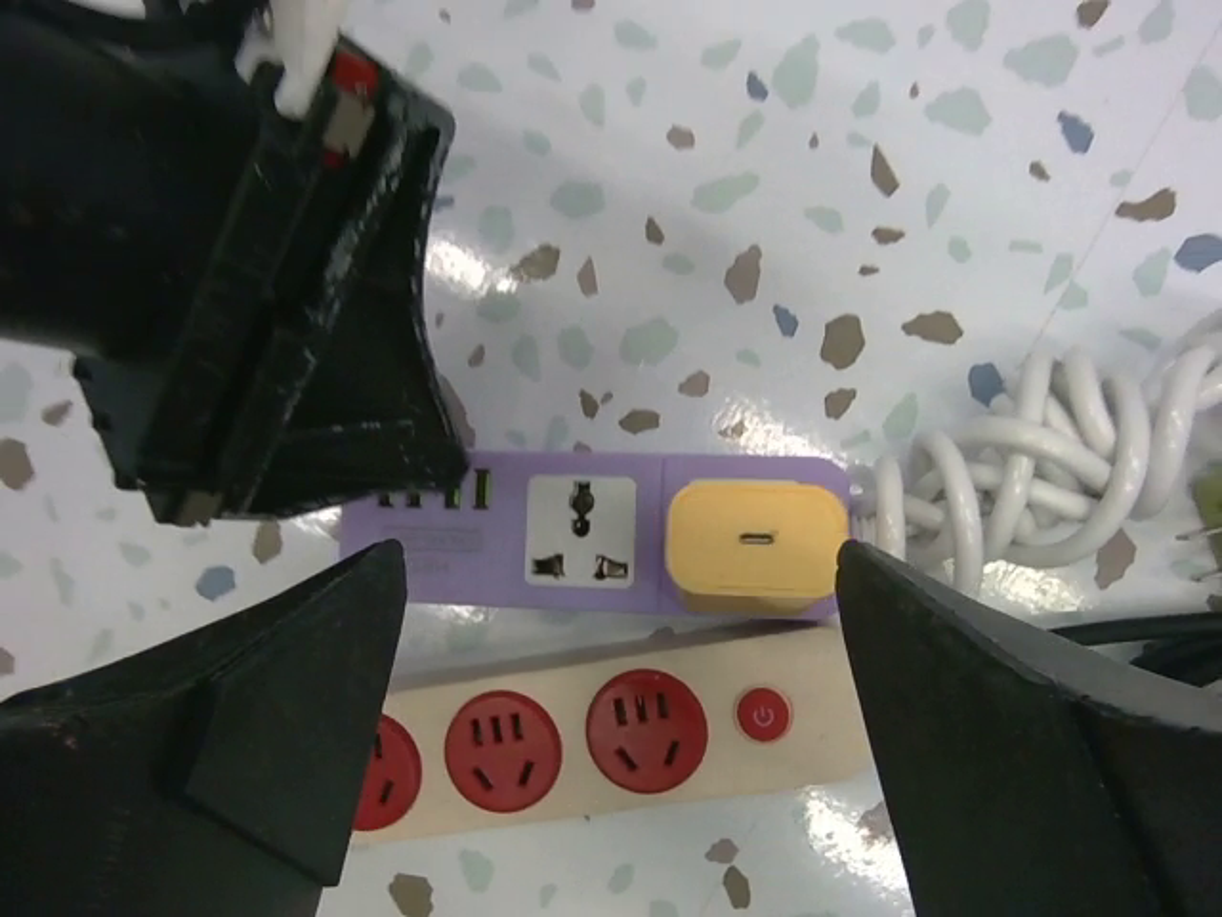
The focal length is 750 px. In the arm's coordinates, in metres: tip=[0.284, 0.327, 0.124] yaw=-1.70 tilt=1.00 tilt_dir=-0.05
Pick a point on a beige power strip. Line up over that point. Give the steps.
Beige power strip: at (753, 682)
Spot straight below the gripper: (654, 560)
Error right in the image ≈ 0.029 m
Error up in the image ≈ -0.037 m
Image right, in the arm's axes = (cos(yaw), sin(yaw)) = (cos(-1.70), sin(-1.70)) = (-0.129, -0.992)
Image up, in the arm's axes = (-sin(yaw), cos(yaw)) = (0.992, -0.129)
Move = error right × image right + error up × image up = 0.029 × (-0.129, -0.992) + (-0.037) × (0.992, -0.129) = (-0.040, -0.024) m
Goal = tip + move = (0.284, 0.327) + (-0.040, -0.024) = (0.244, 0.303) m
Length of the move = √((-0.040)² + (-0.024)²) = 0.047 m
Lined up before the move (within 0.02 m)? 0.047 ≥ 0.02, so no
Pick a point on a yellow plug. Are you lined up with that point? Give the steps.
Yellow plug: at (753, 545)
Spot straight below the gripper: (654, 560)
Error right in the image ≈ 0.028 m
Error up in the image ≈ 0.004 m
Image right, in the arm's axes = (cos(yaw), sin(yaw)) = (cos(-1.70), sin(-1.70)) = (-0.129, -0.992)
Image up, in the arm's axes = (-sin(yaw), cos(yaw)) = (0.992, -0.129)
Move = error right × image right + error up × image up = 0.028 × (-0.129, -0.992) + 0.004 × (0.992, -0.129) = (0.000, -0.028) m
Goal = tip + move = (0.284, 0.327) + (0.000, -0.028) = (0.284, 0.299) m
Length of the move = √(0.000² + (-0.028)²) = 0.028 m
Lined up (within 0.02 m)? 0.028 ≥ 0.02, so no
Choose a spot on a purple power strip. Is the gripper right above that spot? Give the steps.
Purple power strip: at (545, 530)
Spot straight below the gripper: (654, 560)
Error right in the image ≈ -0.033 m
Error up in the image ≈ 0.009 m
Image right, in the arm's axes = (cos(yaw), sin(yaw)) = (cos(-1.70), sin(-1.70)) = (-0.129, -0.992)
Image up, in the arm's axes = (-sin(yaw), cos(yaw)) = (0.992, -0.129)
Move = error right × image right + error up × image up = -0.033 × (-0.129, -0.992) + 0.009 × (0.992, -0.129) = (0.013, 0.032) m
Goal = tip + move = (0.284, 0.327) + (0.013, 0.032) = (0.297, 0.359) m
Length of the move = √(0.013² + 0.032²) = 0.035 m
Lined up (within 0.02 m)? 0.035 ≥ 0.02, so no
